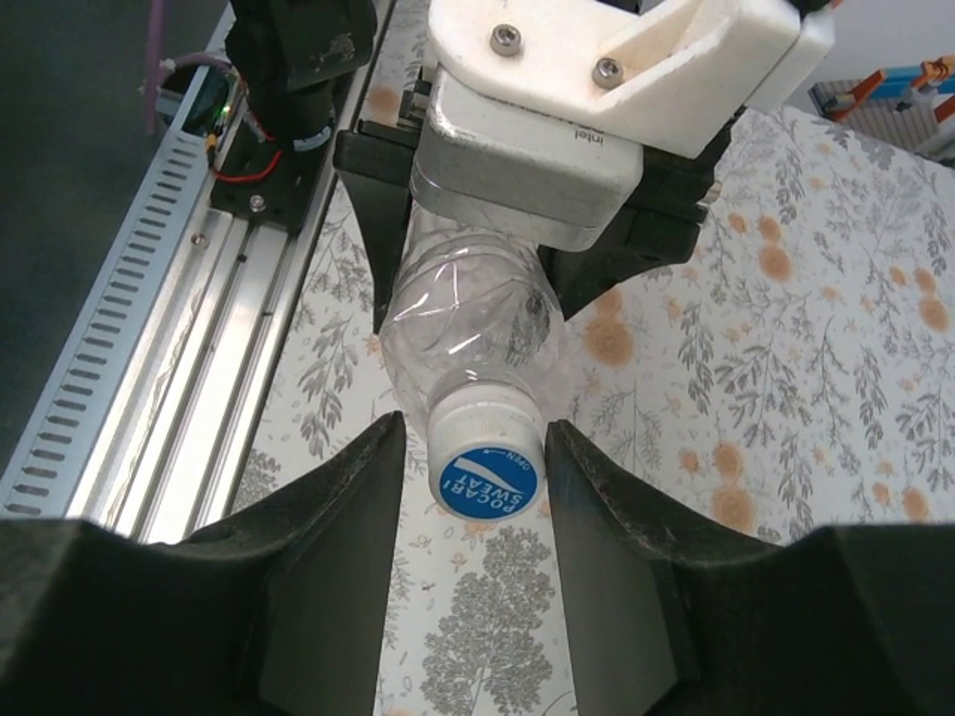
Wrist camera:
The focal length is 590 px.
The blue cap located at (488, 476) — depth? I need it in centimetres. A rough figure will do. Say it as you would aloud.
Fourteen centimetres

